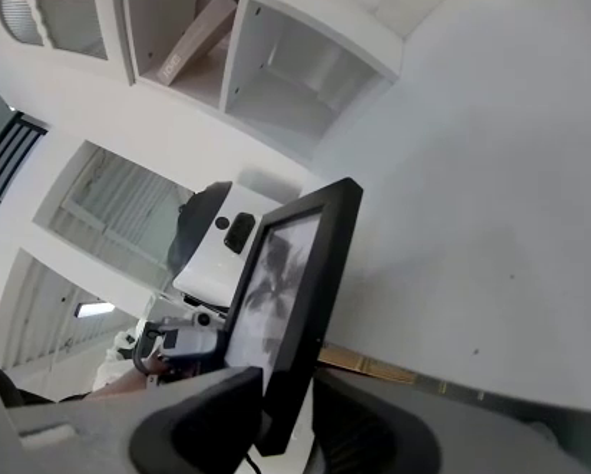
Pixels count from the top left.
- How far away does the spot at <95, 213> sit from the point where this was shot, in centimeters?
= 205.8
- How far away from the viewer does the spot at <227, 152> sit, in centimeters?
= 103.4
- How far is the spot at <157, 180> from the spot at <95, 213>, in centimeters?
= 131.4
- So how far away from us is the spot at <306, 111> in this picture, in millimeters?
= 557
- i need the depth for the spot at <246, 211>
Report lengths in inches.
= 34.4
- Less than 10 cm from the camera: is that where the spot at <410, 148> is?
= No.
